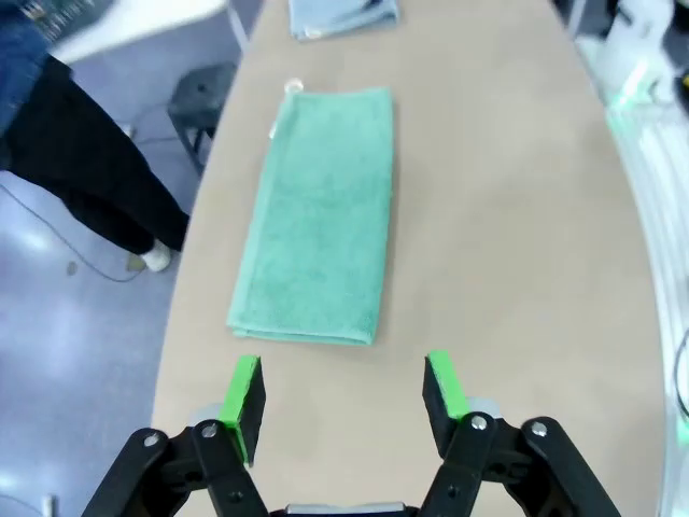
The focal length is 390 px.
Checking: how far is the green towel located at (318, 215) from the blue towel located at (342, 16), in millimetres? About 404mm apart.
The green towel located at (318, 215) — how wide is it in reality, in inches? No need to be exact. The green towel located at (318, 215): about 7in.
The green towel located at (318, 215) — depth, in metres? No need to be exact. Roughly 0.47m.
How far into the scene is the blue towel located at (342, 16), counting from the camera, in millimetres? Approximately 596mm.
